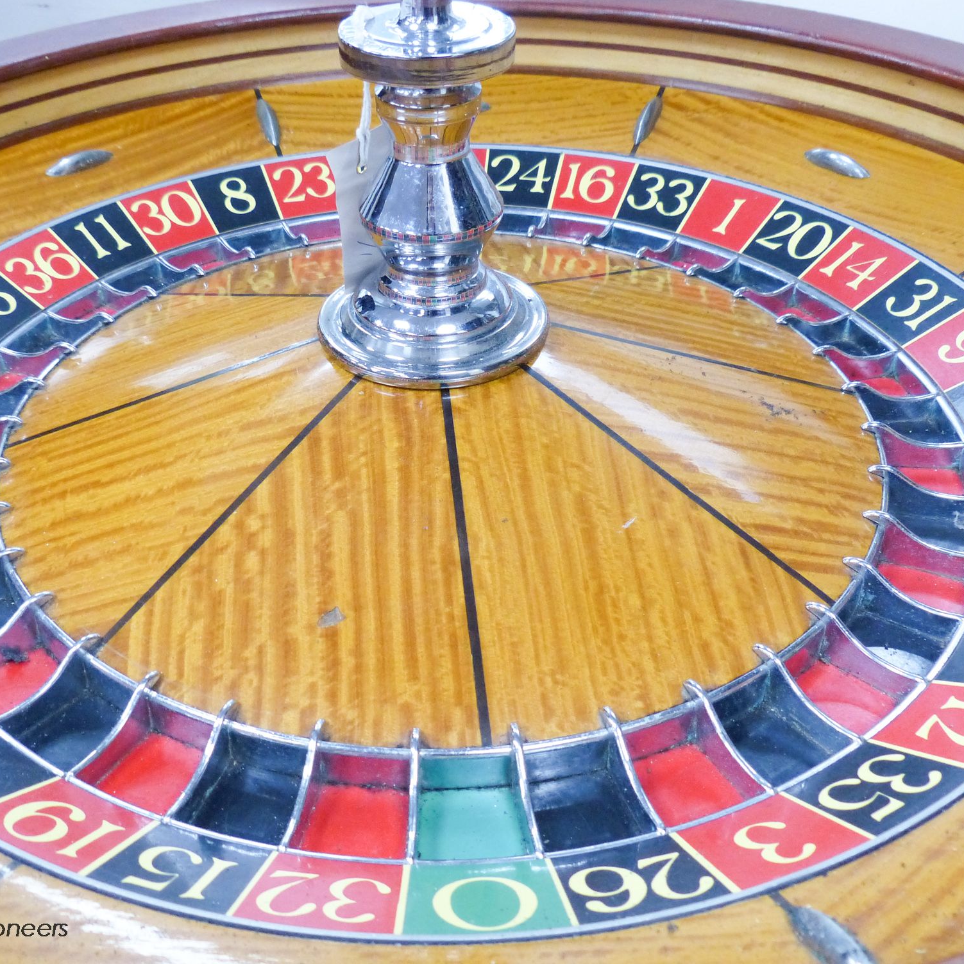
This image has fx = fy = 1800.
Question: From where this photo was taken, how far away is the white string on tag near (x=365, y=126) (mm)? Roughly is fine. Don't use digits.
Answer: eight hundred twenty-one millimetres

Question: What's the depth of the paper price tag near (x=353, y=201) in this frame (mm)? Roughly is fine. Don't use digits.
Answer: eight hundred thirty-three millimetres

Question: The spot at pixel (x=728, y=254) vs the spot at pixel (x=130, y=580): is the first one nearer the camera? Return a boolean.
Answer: false

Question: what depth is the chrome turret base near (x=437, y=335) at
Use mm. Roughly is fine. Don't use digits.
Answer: eight hundred six millimetres

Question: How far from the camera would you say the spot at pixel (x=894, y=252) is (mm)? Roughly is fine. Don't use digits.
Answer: eight hundred eighty millimetres

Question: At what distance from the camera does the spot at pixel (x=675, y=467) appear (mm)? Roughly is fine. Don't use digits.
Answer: seven hundred sixty-five millimetres

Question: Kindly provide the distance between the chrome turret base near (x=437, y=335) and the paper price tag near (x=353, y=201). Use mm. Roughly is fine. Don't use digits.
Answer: eighty millimetres

